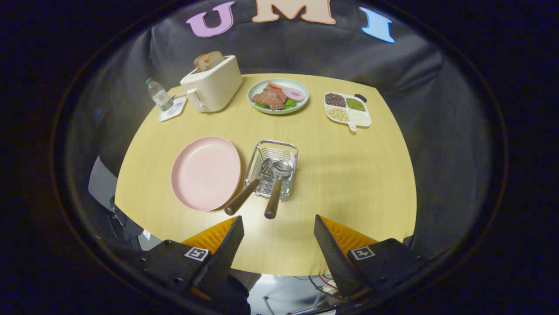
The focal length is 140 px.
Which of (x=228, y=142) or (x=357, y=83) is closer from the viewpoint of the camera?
(x=228, y=142)

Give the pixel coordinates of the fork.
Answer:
(245,194)

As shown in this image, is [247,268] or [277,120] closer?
[247,268]

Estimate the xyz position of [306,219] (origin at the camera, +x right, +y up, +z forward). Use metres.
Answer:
(0.052, -0.142, 0.292)

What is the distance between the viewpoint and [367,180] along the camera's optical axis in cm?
32.7

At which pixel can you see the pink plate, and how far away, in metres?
[205,172], 0.335 metres

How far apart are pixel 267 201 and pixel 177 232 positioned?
0.912ft

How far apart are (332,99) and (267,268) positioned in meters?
0.595

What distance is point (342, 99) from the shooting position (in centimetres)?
42.5

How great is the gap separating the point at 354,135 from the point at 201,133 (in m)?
0.477

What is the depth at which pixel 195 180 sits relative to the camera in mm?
326

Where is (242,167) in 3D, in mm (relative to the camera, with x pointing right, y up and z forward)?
(-99, -12, 346)

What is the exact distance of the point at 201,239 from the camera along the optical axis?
0.085 m

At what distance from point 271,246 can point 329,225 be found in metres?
0.215

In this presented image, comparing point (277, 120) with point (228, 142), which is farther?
point (277, 120)

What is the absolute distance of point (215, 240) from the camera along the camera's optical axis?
8.6 centimetres

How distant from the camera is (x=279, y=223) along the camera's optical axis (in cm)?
28.9

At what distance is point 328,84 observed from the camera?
0.495 m

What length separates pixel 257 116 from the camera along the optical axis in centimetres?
41.5
